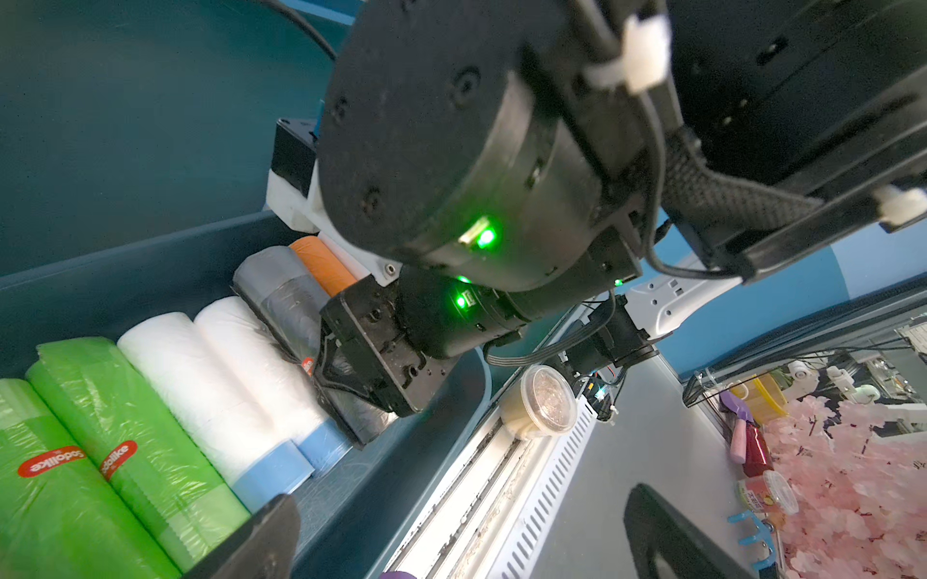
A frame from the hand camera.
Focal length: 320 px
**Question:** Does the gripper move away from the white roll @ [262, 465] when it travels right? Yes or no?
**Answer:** Yes.

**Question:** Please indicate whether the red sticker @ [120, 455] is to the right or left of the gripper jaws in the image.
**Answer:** left

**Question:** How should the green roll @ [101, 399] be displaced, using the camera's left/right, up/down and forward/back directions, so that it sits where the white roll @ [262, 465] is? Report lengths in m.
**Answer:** 0.075 to the right, 0.047 down, 0.026 forward

